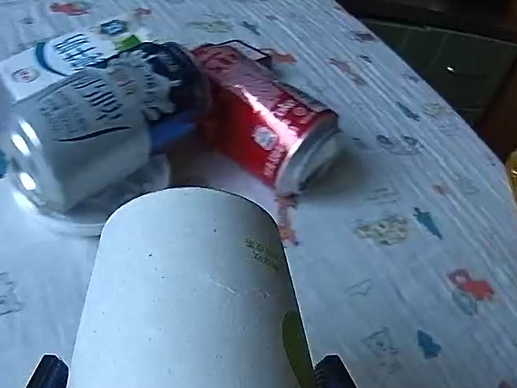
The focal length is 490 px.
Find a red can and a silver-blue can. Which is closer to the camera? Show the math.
Red can: pixel (267, 117), depth ~ 28.5 cm
Silver-blue can: pixel (101, 124), depth ~ 23.8 cm
Comparison: 23.8 < 28.5
Closer: silver-blue can
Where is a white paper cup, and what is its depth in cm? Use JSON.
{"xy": [188, 378], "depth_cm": 9.0}
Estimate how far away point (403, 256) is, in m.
0.31
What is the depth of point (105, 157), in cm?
24.4
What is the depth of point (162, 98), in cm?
25.4
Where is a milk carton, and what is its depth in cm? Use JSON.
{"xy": [70, 53], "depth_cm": 31.1}
